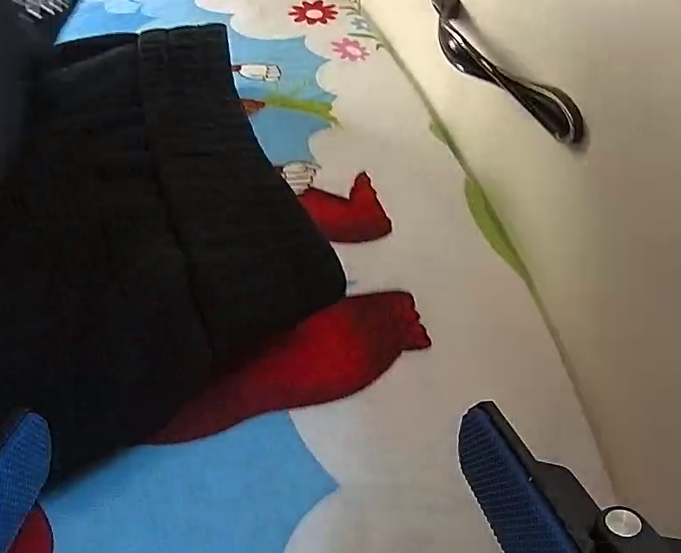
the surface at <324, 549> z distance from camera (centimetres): 14.4
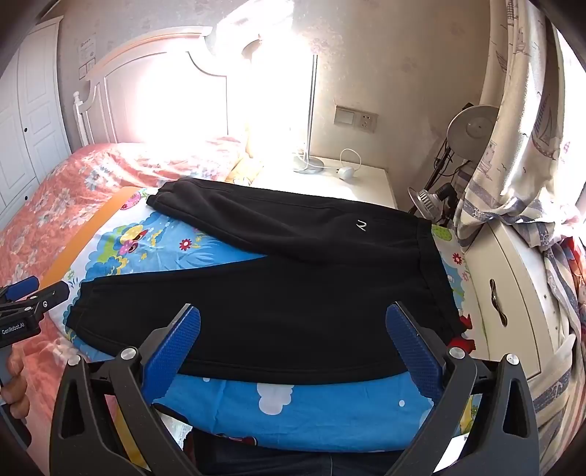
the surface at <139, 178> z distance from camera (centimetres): 75.2
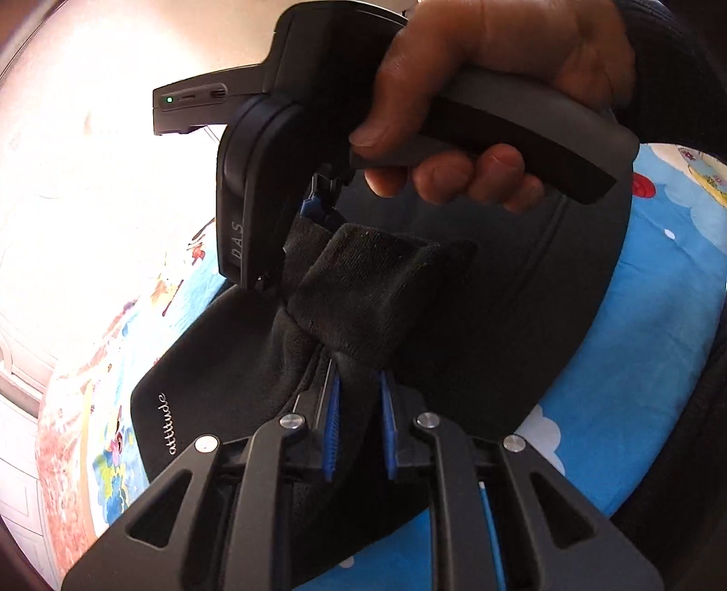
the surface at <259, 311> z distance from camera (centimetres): 19.7
